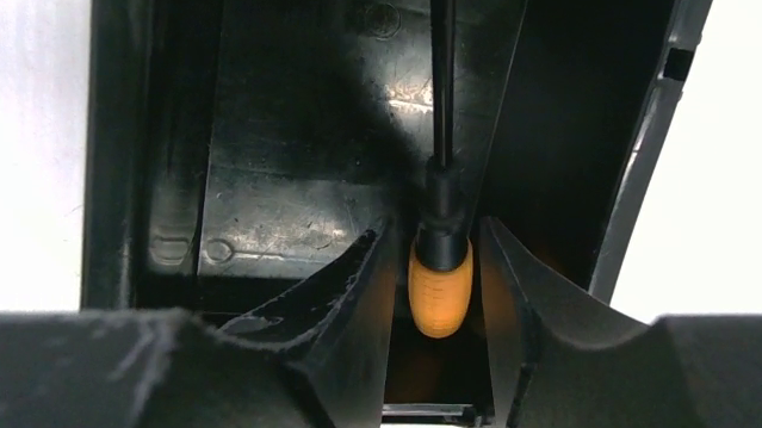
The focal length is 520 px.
[request] State the lateral offset of the bin seen at (116, 113) with respect to the gripper tips.
[reply] My estimate is 5.9 centimeters left.
[request] Let me know the depth of the screwdriver seen at (438, 292).
[reply] That's 15.6 centimeters.
